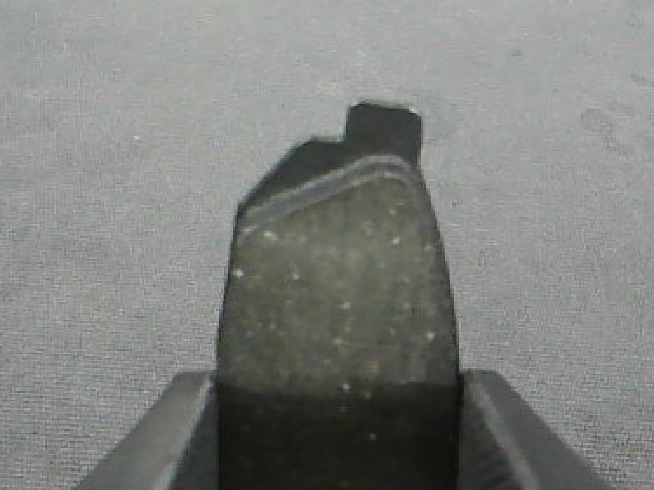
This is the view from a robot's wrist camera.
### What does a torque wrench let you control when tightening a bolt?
How tightly it's turned

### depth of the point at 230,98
52.9 cm

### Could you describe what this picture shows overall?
A dark, speckled object with a slanted pale line near its top and a small black tab sticking up stands out in the middle of the view. Blurry grey shapes, probably gripper fingers, flank it at the bottom. Behind it is a plain grey surface with a fine texture and a few faint marks.

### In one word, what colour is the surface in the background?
Grey

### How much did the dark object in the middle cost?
The photo can't tell me its price.

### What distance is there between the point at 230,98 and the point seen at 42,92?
11.5 cm

